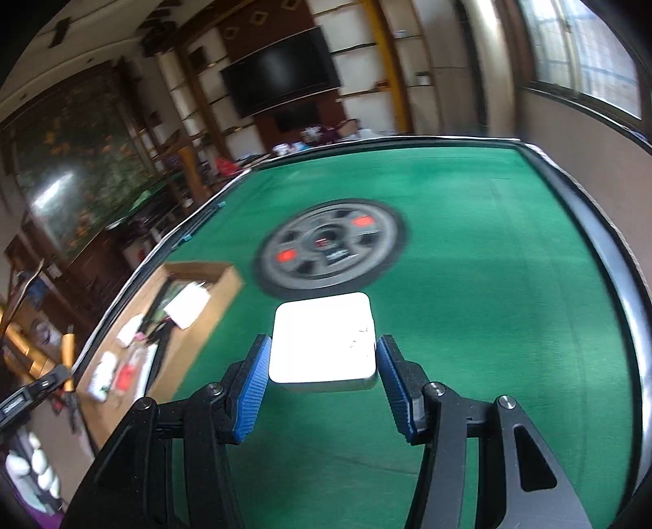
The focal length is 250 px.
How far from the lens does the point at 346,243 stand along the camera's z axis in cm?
33.6

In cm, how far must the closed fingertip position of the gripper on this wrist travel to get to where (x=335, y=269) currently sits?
18.2

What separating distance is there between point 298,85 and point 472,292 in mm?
2528

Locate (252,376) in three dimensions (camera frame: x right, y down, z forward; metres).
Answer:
(-0.027, 0.039, 0.088)

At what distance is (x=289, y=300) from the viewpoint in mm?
291

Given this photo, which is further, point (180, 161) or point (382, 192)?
point (180, 161)

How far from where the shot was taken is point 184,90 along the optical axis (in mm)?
2133

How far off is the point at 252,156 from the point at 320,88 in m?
1.221

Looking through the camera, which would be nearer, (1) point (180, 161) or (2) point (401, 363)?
(2) point (401, 363)

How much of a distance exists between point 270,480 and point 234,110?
318.6 centimetres

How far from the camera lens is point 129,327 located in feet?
1.030

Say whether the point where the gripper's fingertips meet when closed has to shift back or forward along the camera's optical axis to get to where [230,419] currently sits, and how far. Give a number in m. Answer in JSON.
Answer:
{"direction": "back", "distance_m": 0.064}

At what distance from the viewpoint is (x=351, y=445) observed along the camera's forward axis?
0.157 meters

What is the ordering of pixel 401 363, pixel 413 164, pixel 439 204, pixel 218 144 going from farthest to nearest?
pixel 218 144, pixel 413 164, pixel 439 204, pixel 401 363

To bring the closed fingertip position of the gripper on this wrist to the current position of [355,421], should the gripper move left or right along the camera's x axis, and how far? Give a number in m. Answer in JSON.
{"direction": "right", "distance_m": 0.023}

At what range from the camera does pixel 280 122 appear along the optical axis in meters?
2.347

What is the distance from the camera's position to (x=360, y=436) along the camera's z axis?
0.529 ft

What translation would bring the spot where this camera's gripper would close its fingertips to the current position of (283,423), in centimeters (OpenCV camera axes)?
(-3.6, 9.1, 5.5)

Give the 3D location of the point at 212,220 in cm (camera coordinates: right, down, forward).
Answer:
(-28.0, -13.4, 57.1)

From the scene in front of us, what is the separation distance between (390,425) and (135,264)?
9.944 ft

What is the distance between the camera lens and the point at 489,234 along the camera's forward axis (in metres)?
0.271

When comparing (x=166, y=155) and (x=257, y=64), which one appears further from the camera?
(x=257, y=64)

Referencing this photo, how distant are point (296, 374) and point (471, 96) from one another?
2.372 metres

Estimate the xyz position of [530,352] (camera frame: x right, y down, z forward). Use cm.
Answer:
(17.9, 6.8, 15.6)

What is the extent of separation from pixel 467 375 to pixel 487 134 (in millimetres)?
2058

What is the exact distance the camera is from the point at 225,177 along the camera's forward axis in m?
2.599

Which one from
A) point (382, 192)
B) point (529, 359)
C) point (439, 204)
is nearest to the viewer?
point (529, 359)
